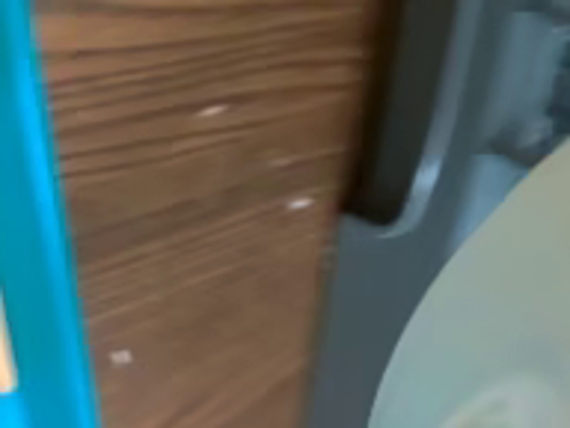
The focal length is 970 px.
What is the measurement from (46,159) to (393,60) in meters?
0.163

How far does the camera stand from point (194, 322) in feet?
1.128

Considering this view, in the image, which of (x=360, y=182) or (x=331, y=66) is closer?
(x=331, y=66)

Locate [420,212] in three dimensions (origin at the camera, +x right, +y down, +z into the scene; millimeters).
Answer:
(50, -1, 353)

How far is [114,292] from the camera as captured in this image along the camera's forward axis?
12.01 inches

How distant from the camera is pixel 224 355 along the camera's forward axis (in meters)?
0.366

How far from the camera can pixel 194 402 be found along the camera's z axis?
36.6cm

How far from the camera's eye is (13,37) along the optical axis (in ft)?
0.701

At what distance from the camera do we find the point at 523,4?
301 millimetres

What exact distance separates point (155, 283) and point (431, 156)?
0.346 feet

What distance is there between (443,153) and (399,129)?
0.027m

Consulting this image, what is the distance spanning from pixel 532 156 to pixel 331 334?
0.127 metres

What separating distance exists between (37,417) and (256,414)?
0.132 meters

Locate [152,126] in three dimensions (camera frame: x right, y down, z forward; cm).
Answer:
(-3.8, -2.6, 28.5)

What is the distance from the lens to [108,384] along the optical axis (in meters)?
0.323

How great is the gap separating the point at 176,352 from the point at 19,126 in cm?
13.7

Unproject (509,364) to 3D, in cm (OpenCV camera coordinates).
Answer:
(1.7, 1.1, 7.3)

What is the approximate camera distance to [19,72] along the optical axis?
220 millimetres

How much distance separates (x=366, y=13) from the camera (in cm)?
34.0
